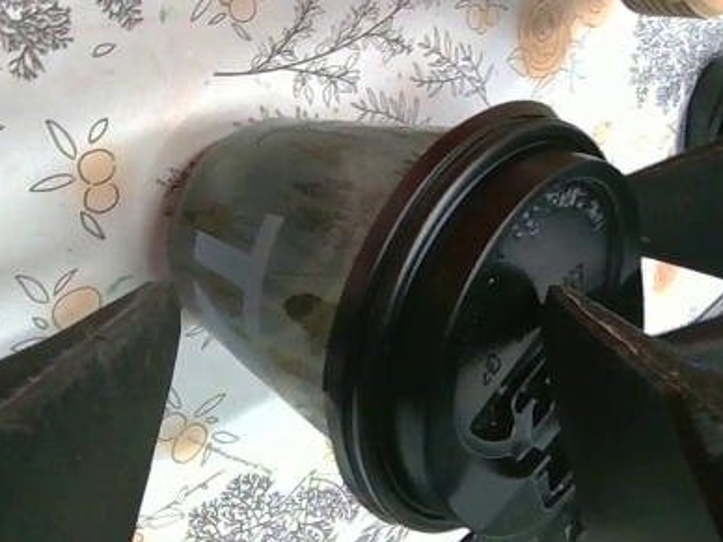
1. I'm aiming for the black lid @ (513,211): left or right from here?
right
2. Report the depth value at the black lid @ (513,211).
0.128 m
